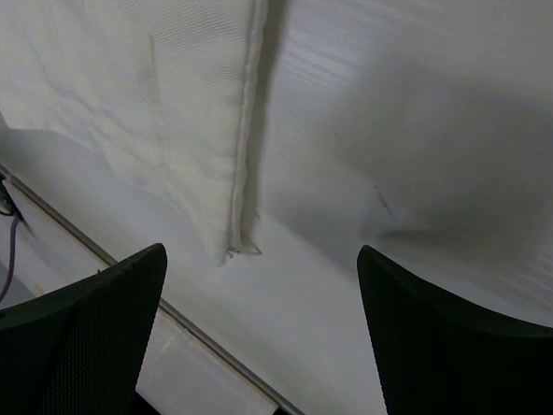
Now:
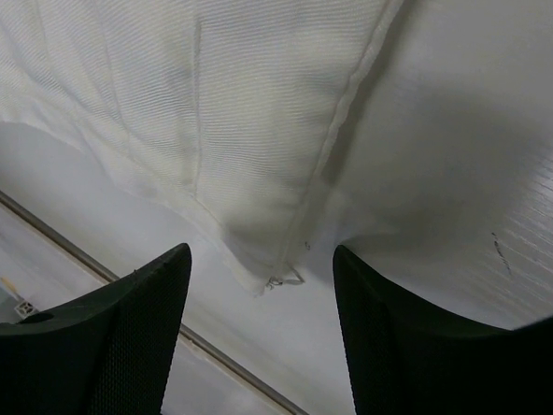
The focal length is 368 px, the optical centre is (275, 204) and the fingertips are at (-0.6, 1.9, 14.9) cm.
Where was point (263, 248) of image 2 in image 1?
[218, 218]
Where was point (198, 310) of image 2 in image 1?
[195, 299]
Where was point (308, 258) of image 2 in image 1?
[261, 229]
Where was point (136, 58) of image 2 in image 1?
[118, 67]
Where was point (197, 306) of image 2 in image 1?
[195, 294]
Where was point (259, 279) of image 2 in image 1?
[219, 248]
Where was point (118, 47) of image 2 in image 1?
[106, 59]
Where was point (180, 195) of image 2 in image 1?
[160, 179]
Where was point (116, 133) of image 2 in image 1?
[113, 130]
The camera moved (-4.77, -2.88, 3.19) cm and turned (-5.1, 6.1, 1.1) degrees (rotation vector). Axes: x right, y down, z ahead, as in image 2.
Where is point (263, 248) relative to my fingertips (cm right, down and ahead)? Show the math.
In image 1: (218, 218)
Lens distortion: small
With the camera's turn undone = (218, 218) rotated by (5.1, -6.1, -1.1) degrees = (177, 187)
Shift in x = 177 - 263 = -86 px
Pixels from centre = 177 - 275 = -98 px
Depth = (focal length · move right - pixels from centre · move ahead) / shift = (368 · (-4.77) - (-98) · 3.19) / (-86) = (-1755.36 - (-312.62)) / (-86) = -1442.74 / (-86) = 16.8 cm
Right of the camera = (x - centre x) · depth / focal length = (263 - 275) · 16.8 / 368 = -0.5 cm
Down from the camera = (y - centre y) · depth / focal length = (248 - 204) · 16.8 / 368 = 2.0 cm
From the fingertips = (right, down, depth) - fingertips = (-0.5, 2.0, 16.8) - (-0.6, 1.9, 14.9) = (0.1, 0.1, 1.9) cm
Between the fingers? maybe
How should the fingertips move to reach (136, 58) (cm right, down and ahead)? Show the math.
In image 1: (118, 67)
Lens distortion: small
With the camera's turn undone = (118, 67) rotated by (5.1, -6.1, -1.1) degrees = (59, 23)
Shift in x = 59 - 136 = -77 px
Pixels from centre = 59 - 275 = -216 px
Depth = (focal length · move right - pixels from centre · move ahead) / shift = (368 · (-4.77) - (-216) · 3.19) / (-77) = (-1755.36 - (-689.04)) / (-77) = -1066.32 / (-77) = 13.8 cm
Right of the camera = (x - centre x) · depth / focal length = (136 - 275) · 13.8 / 368 = -5.2 cm
Down from the camera = (y - centre y) · depth / focal length = (58 - 204) · 13.8 / 368 = -5.5 cm
From the fingertips = (right, down, depth) - fingertips = (-5.2, -5.5, 13.8) - (-0.6, 1.9, 14.9) = (-4.6, -7.4, -1.1) cm
Between the fingers? no
